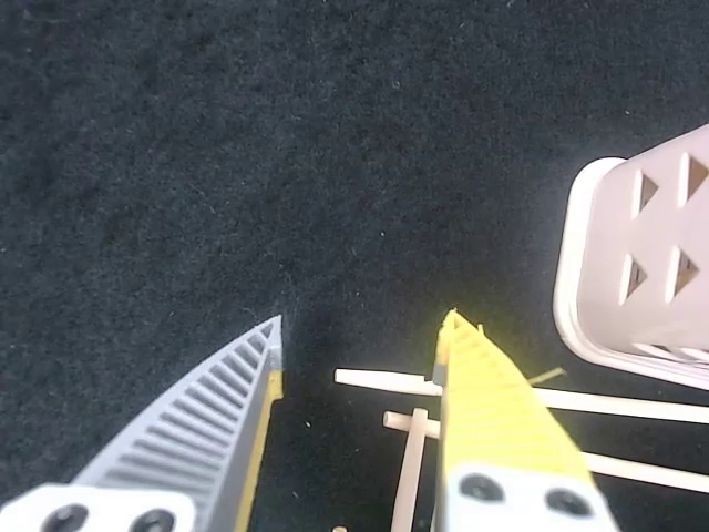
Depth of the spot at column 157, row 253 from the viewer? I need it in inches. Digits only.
5.8
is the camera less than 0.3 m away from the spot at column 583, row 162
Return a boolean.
true
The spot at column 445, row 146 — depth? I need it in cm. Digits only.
17.1
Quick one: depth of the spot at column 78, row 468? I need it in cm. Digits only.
13.6
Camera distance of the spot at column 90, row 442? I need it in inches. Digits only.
5.4
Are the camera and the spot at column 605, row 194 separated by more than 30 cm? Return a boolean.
false
